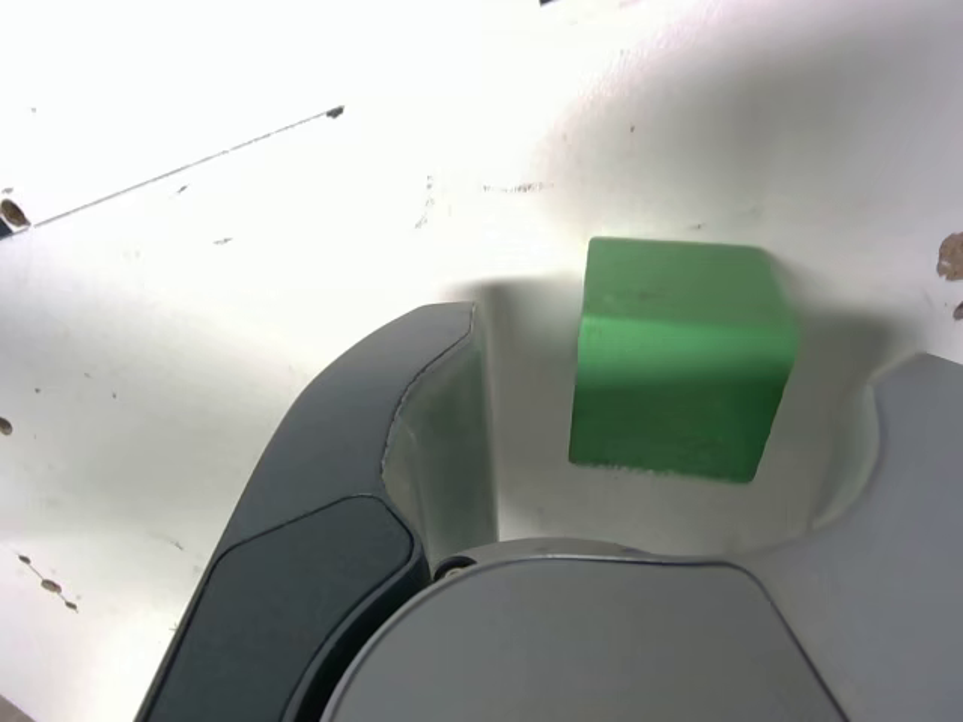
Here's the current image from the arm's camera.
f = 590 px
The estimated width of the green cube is 39 mm.
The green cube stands 47 mm high.
